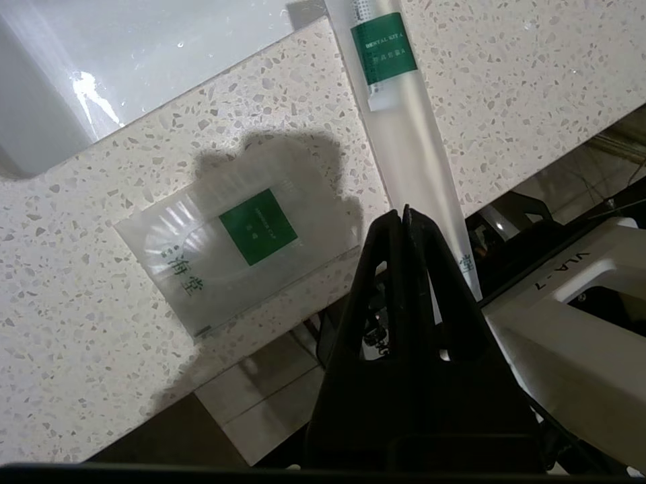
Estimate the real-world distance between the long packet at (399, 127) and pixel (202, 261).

My estimate is 0.121 m.

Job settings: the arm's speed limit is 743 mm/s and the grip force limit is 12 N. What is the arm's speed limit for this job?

743 mm/s

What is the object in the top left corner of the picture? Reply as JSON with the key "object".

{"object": "sink basin"}

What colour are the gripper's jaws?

Black

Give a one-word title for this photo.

Toiletries

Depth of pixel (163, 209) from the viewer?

It's about 0.218 m away.

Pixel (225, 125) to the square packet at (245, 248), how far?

0.062 m

